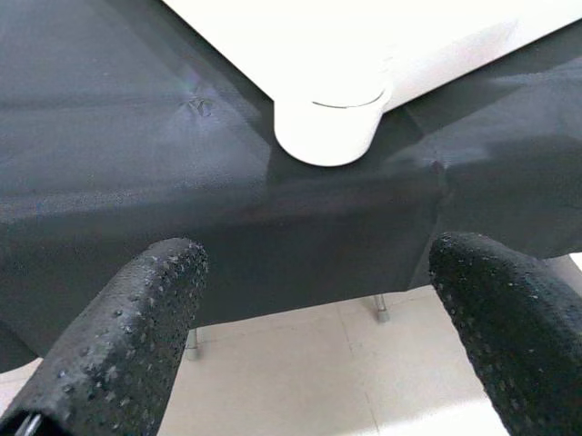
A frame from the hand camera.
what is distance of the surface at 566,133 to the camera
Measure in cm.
The surface at 566,133 lies at roughly 22.3 cm from the camera.

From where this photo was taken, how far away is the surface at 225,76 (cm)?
The distance from the camera to the surface at 225,76 is 22.7 cm.

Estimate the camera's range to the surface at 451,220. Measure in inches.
The distance from the camera to the surface at 451,220 is 8.8 in.

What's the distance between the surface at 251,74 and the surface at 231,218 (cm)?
The estimated distance from the surface at 231,218 to the surface at 251,74 is 8.3 cm.

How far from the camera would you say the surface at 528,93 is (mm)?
Relative to the camera, the surface at 528,93 sits at a depth of 242 mm.

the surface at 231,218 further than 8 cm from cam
Yes

